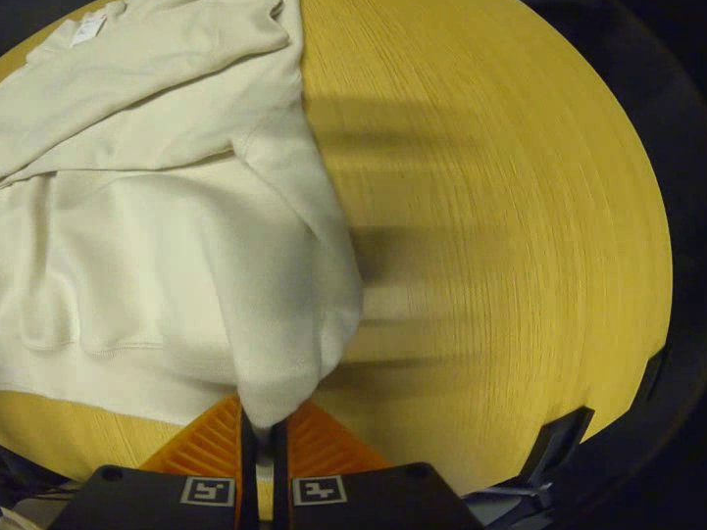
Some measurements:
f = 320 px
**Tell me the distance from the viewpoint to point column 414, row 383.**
It's about 18.1cm away.

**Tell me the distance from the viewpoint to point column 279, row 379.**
It's about 12.7cm away.

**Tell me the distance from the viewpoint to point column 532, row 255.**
It's about 19.4cm away.

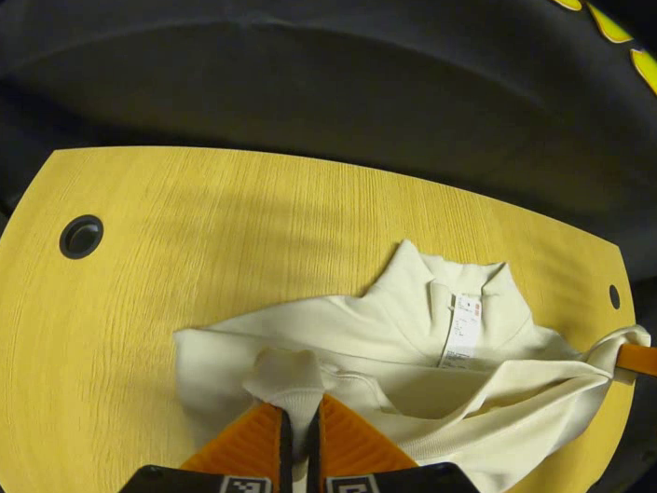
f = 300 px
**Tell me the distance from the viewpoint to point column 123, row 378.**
It's about 19.3cm away.

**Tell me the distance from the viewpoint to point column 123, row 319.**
It's about 21.8cm away.

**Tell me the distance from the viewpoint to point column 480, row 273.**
It's about 28.8cm away.

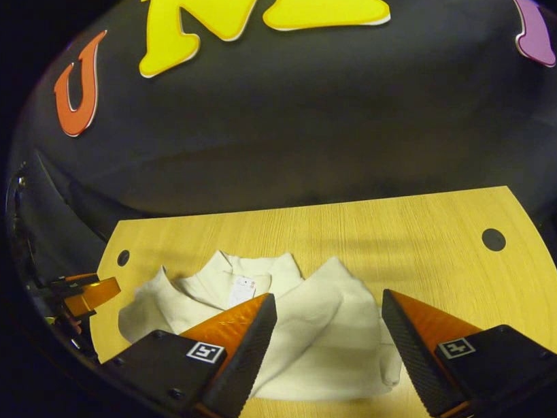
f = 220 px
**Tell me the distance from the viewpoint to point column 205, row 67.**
It's about 25.0cm away.

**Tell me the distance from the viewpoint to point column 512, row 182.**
It's about 28.9cm away.

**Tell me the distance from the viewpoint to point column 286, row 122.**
It's about 31.5cm away.

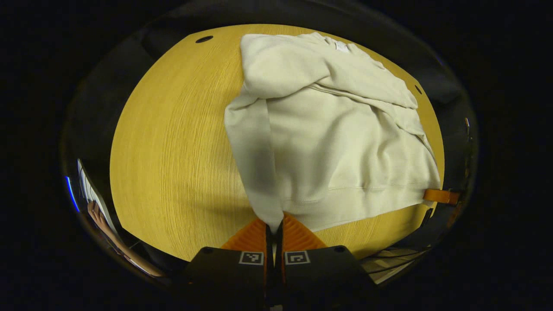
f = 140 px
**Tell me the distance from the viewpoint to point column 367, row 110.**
It's about 16.2cm away.

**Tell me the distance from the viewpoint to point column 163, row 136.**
It's about 14.9cm away.

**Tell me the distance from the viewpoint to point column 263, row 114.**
It's about 14.6cm away.

